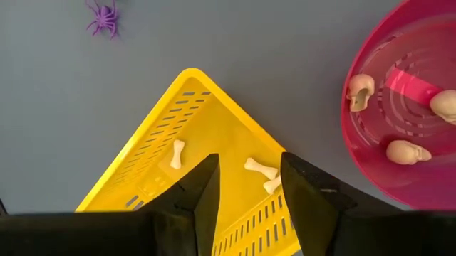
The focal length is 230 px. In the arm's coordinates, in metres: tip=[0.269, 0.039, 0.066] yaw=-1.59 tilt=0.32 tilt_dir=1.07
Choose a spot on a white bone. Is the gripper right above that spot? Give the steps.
White bone: at (252, 166)
Going straight down, the gripper lands at: (269, 133)
Offset right in the picture ≈ -0.011 m
Offset up in the picture ≈ -0.025 m
Picture right, in the arm's axes = (cos(yaw), sin(yaw)) = (cos(-1.59), sin(-1.59)) = (-0.019, -1.000)
Picture up, in the arm's axes = (-sin(yaw), cos(yaw)) = (1.000, -0.019)
Move = offset right × picture right + offset up × picture up = -0.011 × (-0.019, -1.000) + (-0.025) × (1.000, -0.019) = (-0.025, 0.011) m
Target = tip + move = (0.269, 0.039) + (-0.025, 0.011) = (0.244, 0.050) m
Length of the move = √((-0.025)² + 0.011²) = 0.027 m
Lined up (within 0.02 m)? 0.027 ≥ 0.02, so no
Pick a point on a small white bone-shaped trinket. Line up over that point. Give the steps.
Small white bone-shaped trinket: at (271, 185)
Going straight down, the gripper lands at: (269, 133)
Offset right in the picture ≈ 0.004 m
Offset up in the picture ≈ -0.039 m
Picture right, in the arm's axes = (cos(yaw), sin(yaw)) = (cos(-1.59), sin(-1.59)) = (-0.019, -1.000)
Picture up, in the arm's axes = (-sin(yaw), cos(yaw)) = (1.000, -0.019)
Move = offset right × picture right + offset up × picture up = 0.004 × (-0.019, -1.000) + (-0.039) × (1.000, -0.019) = (-0.039, -0.003) m
Target = tip + move = (0.269, 0.039) + (-0.039, -0.003) = (0.230, 0.036) m
Length of the move = √((-0.039)² + (-0.003)²) = 0.039 m
Lined up already (within 0.02 m)? 0.039 ≥ 0.02, so no
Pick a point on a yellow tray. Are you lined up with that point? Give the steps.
Yellow tray: at (195, 116)
Going straight down, the gripper lands at: (269, 133)
Offset right in the picture ≈ -0.057 m
Offset up in the picture ≈ 0.011 m
Picture right, in the arm's axes = (cos(yaw), sin(yaw)) = (cos(-1.59), sin(-1.59)) = (-0.019, -1.000)
Picture up, in the arm's axes = (-sin(yaw), cos(yaw)) = (1.000, -0.019)
Move = offset right × picture right + offset up × picture up = -0.057 × (-0.019, -1.000) + 0.011 × (1.000, -0.019) = (0.012, 0.057) m
Target = tip + move = (0.269, 0.039) + (0.012, 0.057) = (0.281, 0.096) m
Length of the move = √(0.012² + 0.057²) = 0.058 m
Lined up (within 0.02 m)? 0.058 ≥ 0.02, so no
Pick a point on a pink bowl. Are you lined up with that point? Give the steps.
Pink bowl: at (406, 56)
Going straight down, the gripper lands at: (269, 133)
Offset right in the picture ≈ 0.081 m
Offset up in the picture ≈ 0.055 m
Picture right, in the arm's axes = (cos(yaw), sin(yaw)) = (cos(-1.59), sin(-1.59)) = (-0.019, -1.000)
Picture up, in the arm's axes = (-sin(yaw), cos(yaw)) = (1.000, -0.019)
Move = offset right × picture right + offset up × picture up = 0.081 × (-0.019, -1.000) + 0.055 × (1.000, -0.019) = (0.053, -0.082) m
Target = tip + move = (0.269, 0.039) + (0.053, -0.082) = (0.322, -0.043) m
Length of the move = √(0.053² + (-0.082)²) = 0.098 m
Lined up (within 0.02 m)? 0.098 ≥ 0.02, so no
